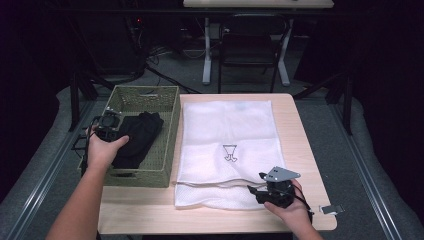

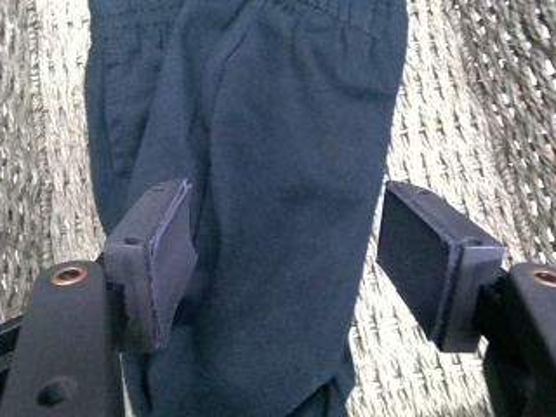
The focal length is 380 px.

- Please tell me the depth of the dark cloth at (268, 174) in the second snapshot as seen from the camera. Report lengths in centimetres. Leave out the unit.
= 14.1
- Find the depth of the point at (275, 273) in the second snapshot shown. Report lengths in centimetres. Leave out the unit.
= 13.1
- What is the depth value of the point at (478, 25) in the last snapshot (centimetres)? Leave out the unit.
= 21.8
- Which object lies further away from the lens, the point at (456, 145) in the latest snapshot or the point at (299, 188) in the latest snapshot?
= point at (456, 145) in the latest snapshot
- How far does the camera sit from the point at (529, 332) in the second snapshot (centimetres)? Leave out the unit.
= 6.2
